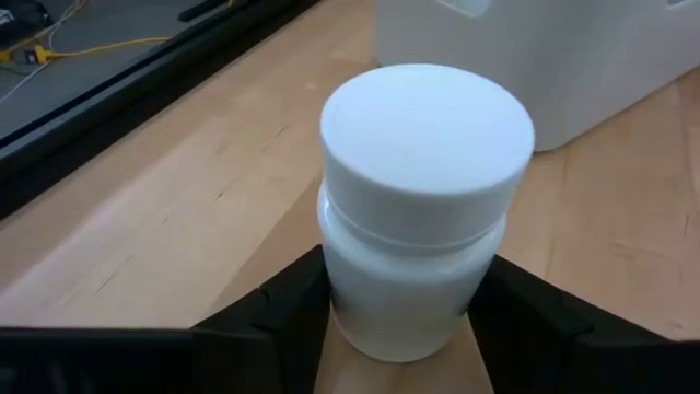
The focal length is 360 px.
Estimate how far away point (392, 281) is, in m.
0.066
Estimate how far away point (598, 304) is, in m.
0.110
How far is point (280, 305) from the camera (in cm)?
6.7
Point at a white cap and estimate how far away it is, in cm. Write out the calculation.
Pixel: (429, 132)
Edges: (324, 155), (531, 155)
Apparent span = 531 - 324 = 207 px
Real span ≈ 3.2 cm
Depth = focal length * real span / apparent span = 360 * 3.2 / 207 = 5.6 cm
